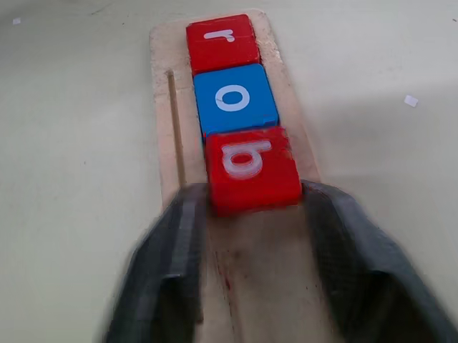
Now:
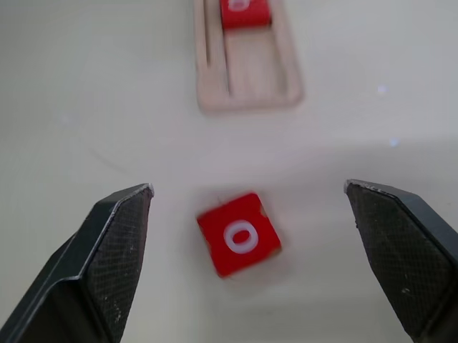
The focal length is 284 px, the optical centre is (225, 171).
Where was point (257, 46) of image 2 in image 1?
[283, 251]
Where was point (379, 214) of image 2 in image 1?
on the gripper
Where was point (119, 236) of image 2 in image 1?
on the gripper
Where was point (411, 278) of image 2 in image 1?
on the gripper
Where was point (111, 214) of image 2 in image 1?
on the gripper
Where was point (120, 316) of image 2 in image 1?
on the gripper
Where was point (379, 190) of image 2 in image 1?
on the gripper
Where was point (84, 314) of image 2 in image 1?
on the gripper
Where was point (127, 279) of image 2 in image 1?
on the gripper
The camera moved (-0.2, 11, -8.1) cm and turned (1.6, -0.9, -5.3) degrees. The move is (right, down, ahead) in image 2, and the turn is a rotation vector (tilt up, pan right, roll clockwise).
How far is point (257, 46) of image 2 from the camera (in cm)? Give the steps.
Match in image 1: (283, 251)
Lens distortion: small
Corrected for the turn = (283, 251) rotated by (-1.6, 0.9, 5.3) degrees = (280, 265)
Shift in y = 265 - 46 = 219 px
Pixels from centre = 265 - 171 = 94 px
Depth = (focal length · move down - pixels from centre · move ahead) / shift = (284 · 11 - 94 · (-8.1)) / 219 = (3124 - (-761.4)) / 219 = 3885.4 / 219 = 17.7 cm
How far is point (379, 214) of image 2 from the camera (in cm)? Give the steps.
Match in image 1: it moves with the camera, so can't triangulate
Depth by eye ≈ 8.1 cm
